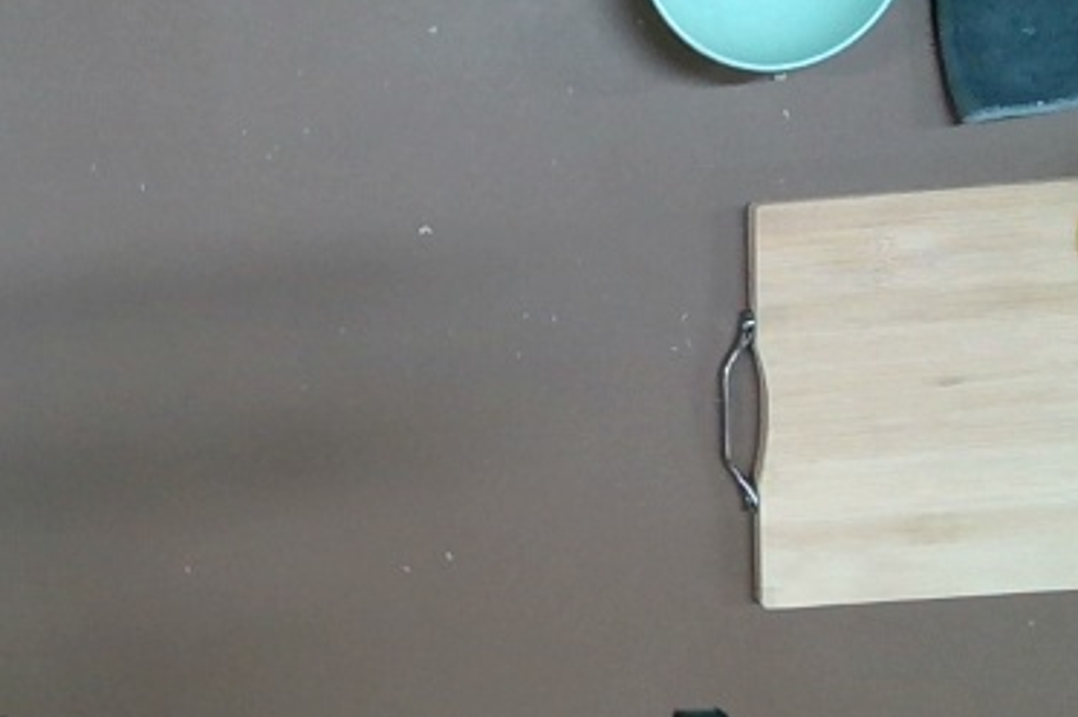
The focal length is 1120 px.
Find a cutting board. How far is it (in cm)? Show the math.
Pixel: (975, 406)
Edge pixels: (1032, 186), (1057, 587)
Apparent size = √((1057 − 1032)² + (587 − 186)²) = 402 px
True size ≈ 23.3 cm
Distance from the camera = focal length × true size / apparent size = 1120 × 23.3 / 402 = 64.9 cm
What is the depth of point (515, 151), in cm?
61.3
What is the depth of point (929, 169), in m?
0.608
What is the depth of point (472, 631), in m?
0.671
